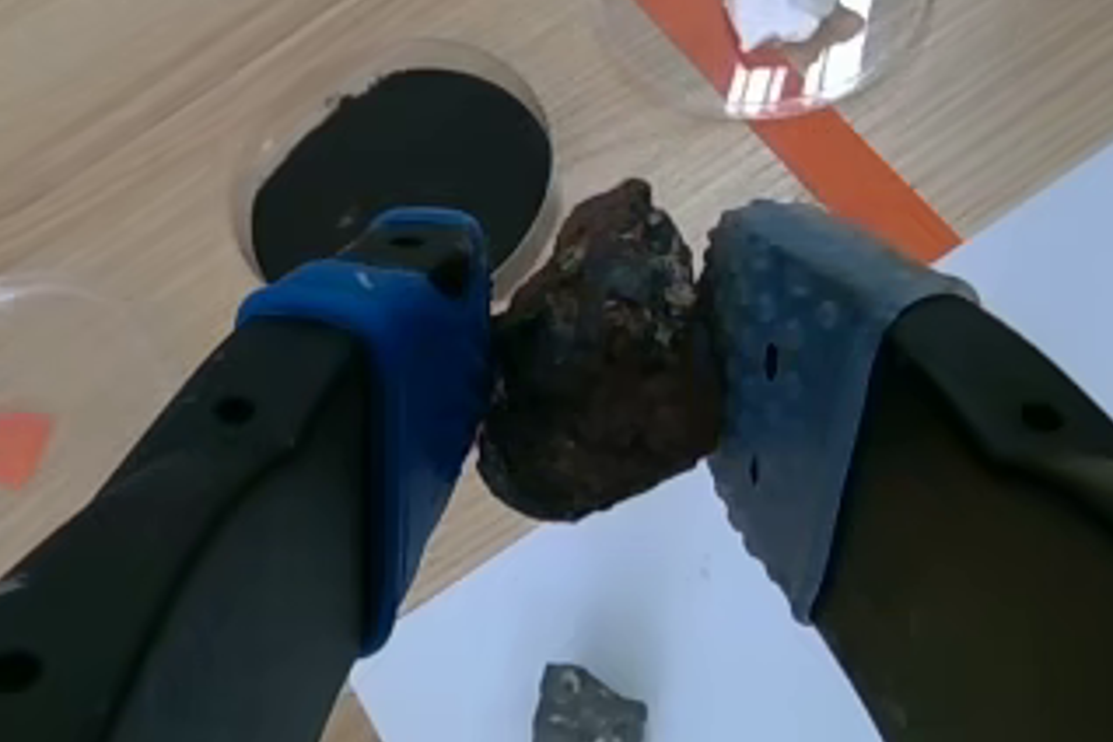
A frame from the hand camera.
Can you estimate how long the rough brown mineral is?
Probably 3.3 cm.
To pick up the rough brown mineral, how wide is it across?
Probably around 2.3 cm.
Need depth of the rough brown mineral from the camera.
13.9 cm.
